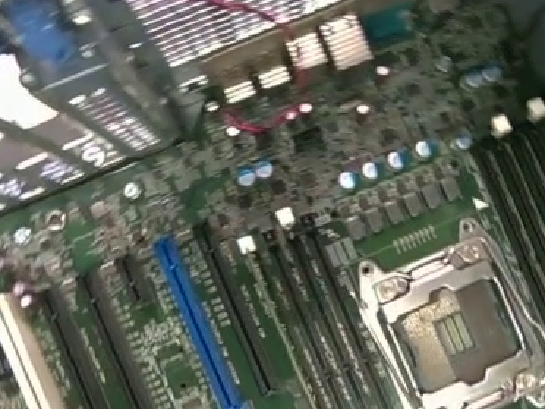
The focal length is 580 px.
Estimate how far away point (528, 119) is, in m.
0.283
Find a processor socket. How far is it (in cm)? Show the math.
Location: (451, 323)
Opposite edges: (390, 366), (521, 296)
Apparent span = √((521 - 390)² + (366 - 296)²) = 149 px
True span ≈ 7.5 cm
Distance = focal length · true span / apparent span = 580 · 7.5 / 149 = 29.2 cm
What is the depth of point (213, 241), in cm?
28.1
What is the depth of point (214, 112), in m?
0.290
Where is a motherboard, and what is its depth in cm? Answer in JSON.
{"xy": [369, 271], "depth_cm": 29.2}
